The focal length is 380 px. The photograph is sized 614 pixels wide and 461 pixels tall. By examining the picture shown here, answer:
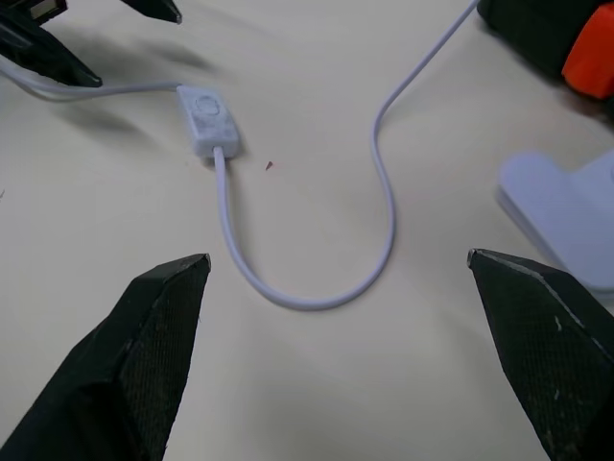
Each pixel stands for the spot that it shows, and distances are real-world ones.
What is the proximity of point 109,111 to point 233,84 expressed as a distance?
0.082 metres

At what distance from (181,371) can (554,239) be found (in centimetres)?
17.6

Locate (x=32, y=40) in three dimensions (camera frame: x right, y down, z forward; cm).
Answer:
(-14.8, -10.4, 20.5)

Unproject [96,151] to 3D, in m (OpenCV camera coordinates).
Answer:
(-0.122, -0.047, 0.224)

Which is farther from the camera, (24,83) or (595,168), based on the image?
(24,83)

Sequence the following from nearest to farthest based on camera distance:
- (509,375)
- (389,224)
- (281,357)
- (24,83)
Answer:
(509,375) < (281,357) < (389,224) < (24,83)

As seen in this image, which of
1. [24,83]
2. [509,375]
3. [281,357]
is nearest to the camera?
[509,375]

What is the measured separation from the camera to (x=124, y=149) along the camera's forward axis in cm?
22.5

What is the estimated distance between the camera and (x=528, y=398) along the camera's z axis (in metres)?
0.075

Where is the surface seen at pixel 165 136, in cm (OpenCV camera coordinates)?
(-8.4, -5.7, 23.1)

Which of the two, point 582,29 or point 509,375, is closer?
point 509,375

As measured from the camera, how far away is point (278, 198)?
0.667ft

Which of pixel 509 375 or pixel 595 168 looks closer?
pixel 509 375

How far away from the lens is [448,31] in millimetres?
292

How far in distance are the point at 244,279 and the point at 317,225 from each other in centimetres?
4.7

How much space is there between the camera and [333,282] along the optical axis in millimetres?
174

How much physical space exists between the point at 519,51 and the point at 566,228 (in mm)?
173

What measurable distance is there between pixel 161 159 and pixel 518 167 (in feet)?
0.645

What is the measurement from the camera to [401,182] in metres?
0.209

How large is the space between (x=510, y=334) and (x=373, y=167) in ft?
0.480

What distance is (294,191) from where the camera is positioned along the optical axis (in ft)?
0.676

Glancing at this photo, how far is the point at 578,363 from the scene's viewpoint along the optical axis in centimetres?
6.1

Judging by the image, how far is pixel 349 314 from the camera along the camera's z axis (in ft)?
0.538
